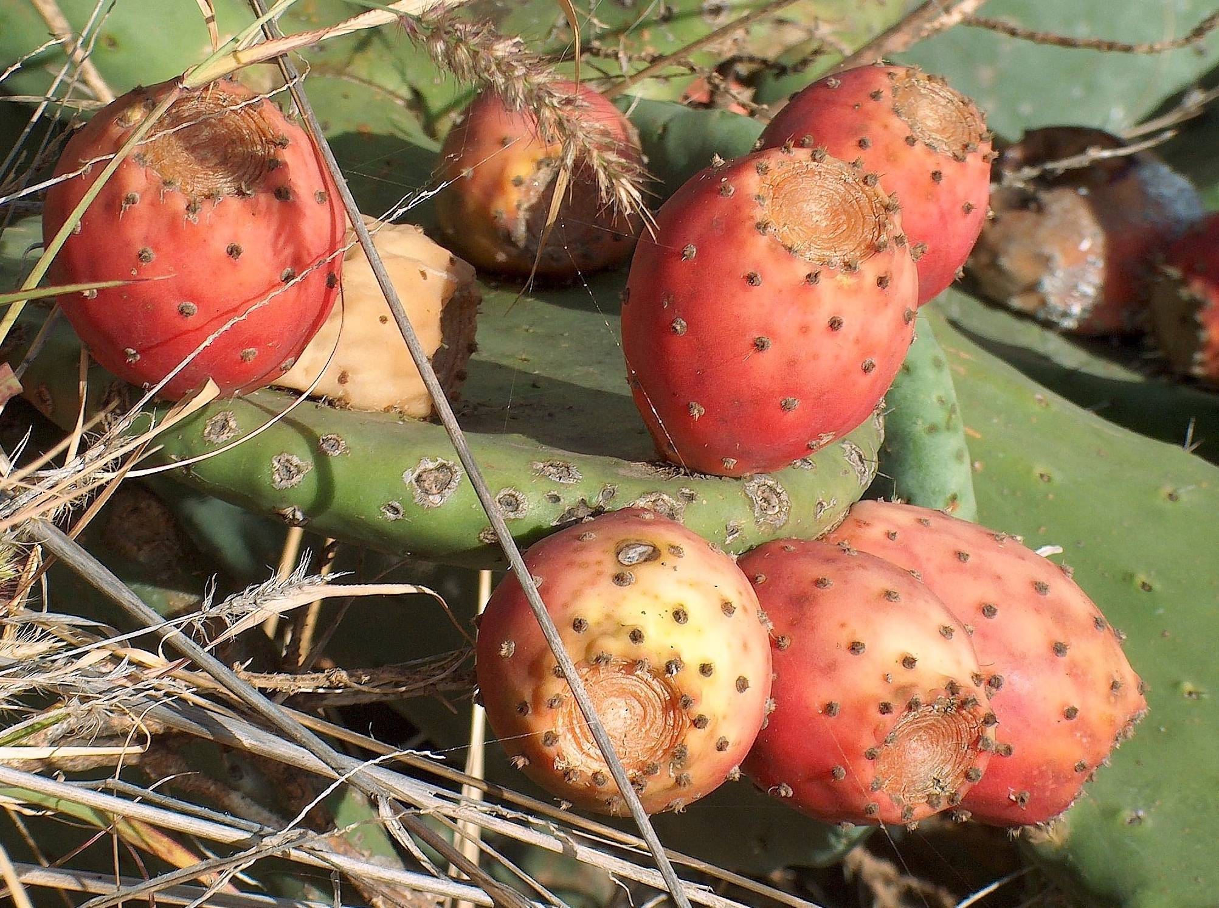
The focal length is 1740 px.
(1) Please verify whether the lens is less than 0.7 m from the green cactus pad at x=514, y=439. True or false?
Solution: true
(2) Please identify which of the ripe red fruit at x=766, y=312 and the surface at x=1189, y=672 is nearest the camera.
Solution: The ripe red fruit at x=766, y=312 is closer.
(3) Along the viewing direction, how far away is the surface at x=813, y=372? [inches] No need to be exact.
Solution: 13 in or so.
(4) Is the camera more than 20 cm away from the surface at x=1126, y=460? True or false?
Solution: true
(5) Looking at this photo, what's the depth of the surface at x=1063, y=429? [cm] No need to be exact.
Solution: The camera is 52 cm from the surface at x=1063, y=429.
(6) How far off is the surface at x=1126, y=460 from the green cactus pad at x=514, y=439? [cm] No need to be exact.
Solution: That's roughly 22 cm.
